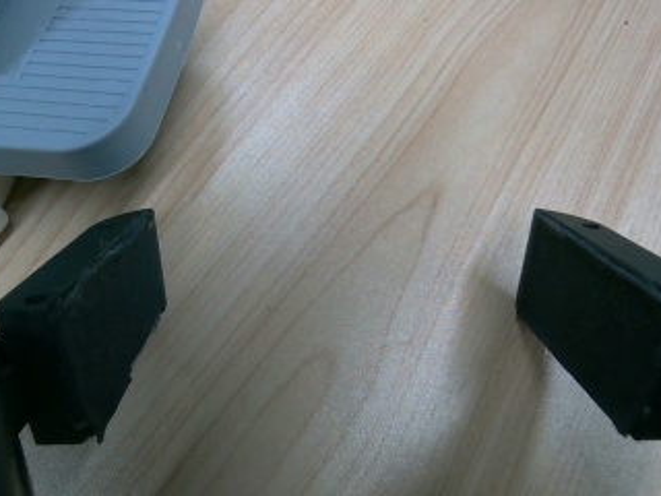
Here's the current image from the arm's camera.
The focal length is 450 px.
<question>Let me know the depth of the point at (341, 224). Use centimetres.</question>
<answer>11.2 centimetres.</answer>
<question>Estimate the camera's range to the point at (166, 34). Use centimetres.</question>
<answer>9.0 centimetres.</answer>
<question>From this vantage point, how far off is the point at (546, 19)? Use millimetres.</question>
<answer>Depth: 144 millimetres.</answer>
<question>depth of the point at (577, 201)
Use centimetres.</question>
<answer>11.8 centimetres from the camera.</answer>
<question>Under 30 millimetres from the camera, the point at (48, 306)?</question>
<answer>nope</answer>
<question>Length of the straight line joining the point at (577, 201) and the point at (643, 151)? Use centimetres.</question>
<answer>Close to 2.7 centimetres.</answer>
